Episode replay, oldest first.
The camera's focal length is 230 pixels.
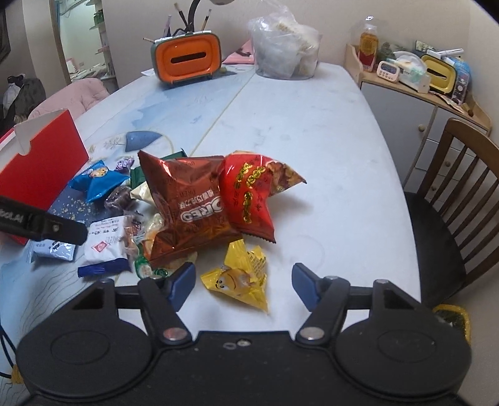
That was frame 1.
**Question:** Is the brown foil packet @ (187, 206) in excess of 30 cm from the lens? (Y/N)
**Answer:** N

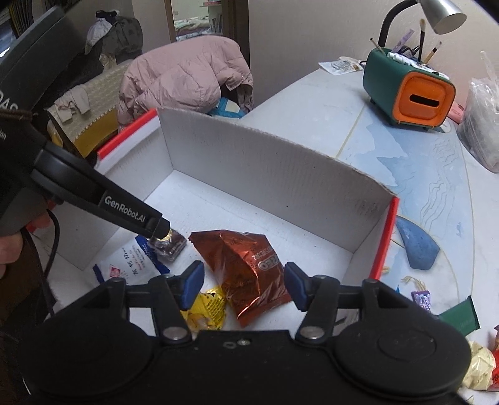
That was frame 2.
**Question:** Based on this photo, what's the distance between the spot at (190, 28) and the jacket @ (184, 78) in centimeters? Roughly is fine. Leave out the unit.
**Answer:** 272

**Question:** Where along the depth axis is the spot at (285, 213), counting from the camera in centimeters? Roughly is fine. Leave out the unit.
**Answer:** 27

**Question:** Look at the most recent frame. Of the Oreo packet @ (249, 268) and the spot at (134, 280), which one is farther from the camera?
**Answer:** spot at (134, 280)

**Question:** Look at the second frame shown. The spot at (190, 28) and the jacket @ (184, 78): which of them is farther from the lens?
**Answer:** spot at (190, 28)

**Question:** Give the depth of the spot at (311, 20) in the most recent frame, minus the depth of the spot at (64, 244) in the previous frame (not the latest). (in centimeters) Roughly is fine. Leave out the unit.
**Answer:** 47

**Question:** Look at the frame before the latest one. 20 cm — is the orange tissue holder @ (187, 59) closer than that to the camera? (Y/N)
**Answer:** N

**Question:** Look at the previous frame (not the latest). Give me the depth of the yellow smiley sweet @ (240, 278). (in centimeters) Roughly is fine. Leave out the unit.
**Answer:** 16

